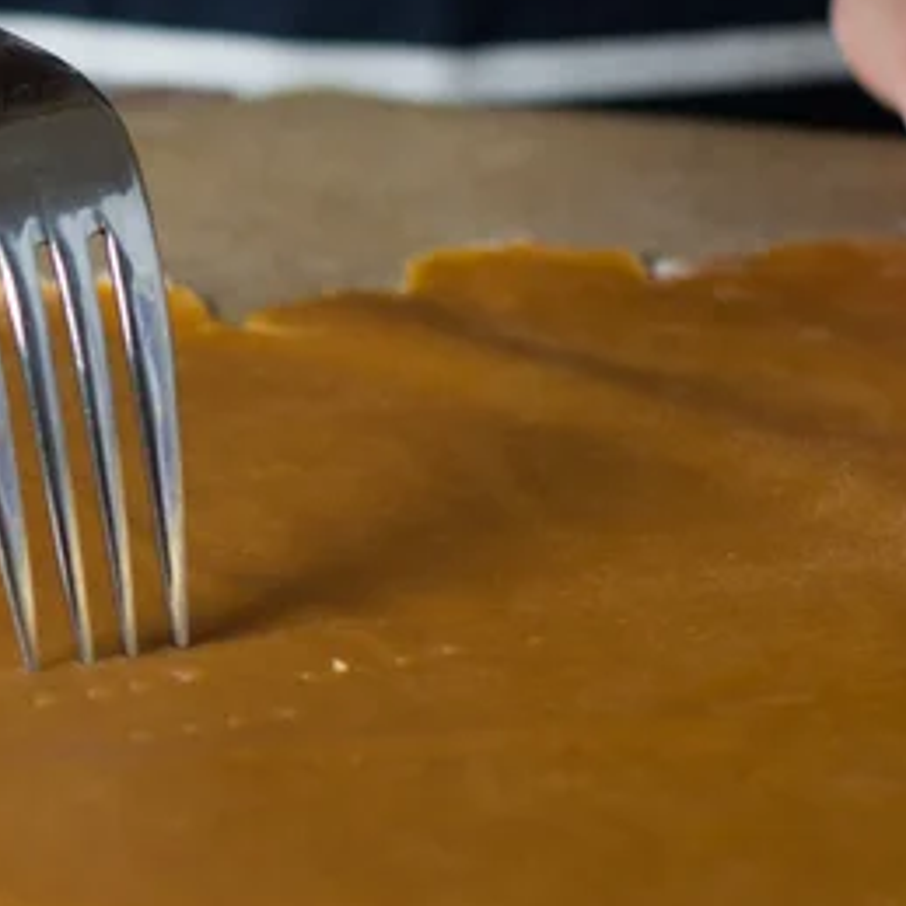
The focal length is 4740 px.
the fork prong at (152,393) depth (m): 0.483
the fork prong at (152,393) distance from the metal fork at (8,194) (m): 0.027
depth at the fork tines at (50,407) (m): 0.482
which farther the spot at pixel (704,879) or the spot at pixel (407,187): spot at pixel (407,187)
the spot at pixel (432,862)/the spot at pixel (638,362) closer to camera: spot at pixel (432,862)
distance from camera to the metal fork at (8,194) (m): 0.492
Euclidean the fork tines at (50,407)–the spot at pixel (407,187) (m): 0.144
